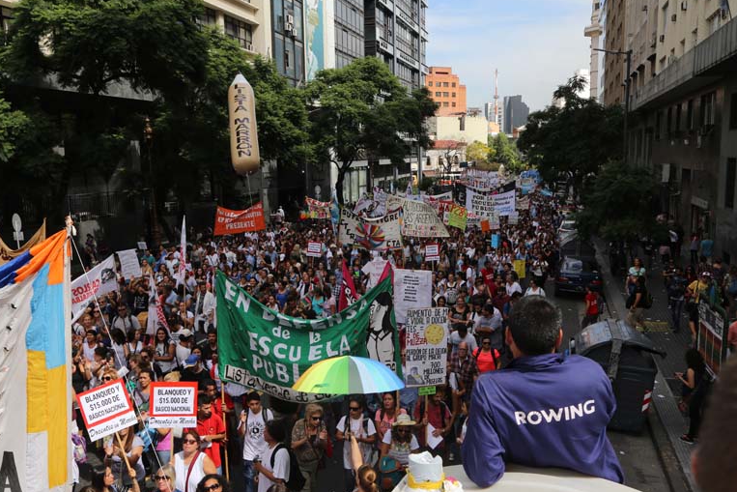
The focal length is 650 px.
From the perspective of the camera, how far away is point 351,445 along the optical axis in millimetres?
7130

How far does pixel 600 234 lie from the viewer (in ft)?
75.4

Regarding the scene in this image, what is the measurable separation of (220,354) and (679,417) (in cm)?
773

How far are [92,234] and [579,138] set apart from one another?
90.3 feet

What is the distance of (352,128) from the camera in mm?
47020

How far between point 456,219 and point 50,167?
47.8 ft

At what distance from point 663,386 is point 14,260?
36.5 ft

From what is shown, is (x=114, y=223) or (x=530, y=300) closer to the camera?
(x=530, y=300)

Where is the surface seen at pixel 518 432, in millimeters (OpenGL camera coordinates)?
(584, -727, -2558)

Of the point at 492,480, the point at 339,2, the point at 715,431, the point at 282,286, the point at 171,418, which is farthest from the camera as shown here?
the point at 339,2

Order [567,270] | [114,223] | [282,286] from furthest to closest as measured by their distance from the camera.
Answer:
[114,223], [567,270], [282,286]

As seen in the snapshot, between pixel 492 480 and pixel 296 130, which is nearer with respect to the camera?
pixel 492 480

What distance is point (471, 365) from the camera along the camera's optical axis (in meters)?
9.47

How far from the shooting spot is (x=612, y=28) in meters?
69.5

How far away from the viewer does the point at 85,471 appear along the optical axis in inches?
348

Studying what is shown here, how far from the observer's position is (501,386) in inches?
104

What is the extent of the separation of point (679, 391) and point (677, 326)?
471 centimetres

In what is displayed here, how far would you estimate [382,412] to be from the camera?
7604mm

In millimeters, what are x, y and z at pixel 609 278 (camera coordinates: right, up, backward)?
(9050, -1230, -24588)

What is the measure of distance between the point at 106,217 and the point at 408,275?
25.1 m

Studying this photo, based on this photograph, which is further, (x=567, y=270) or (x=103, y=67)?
(x=103, y=67)

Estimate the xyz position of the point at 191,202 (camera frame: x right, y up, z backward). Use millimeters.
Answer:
(-10104, 2485, -37391)

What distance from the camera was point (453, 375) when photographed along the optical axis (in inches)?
367
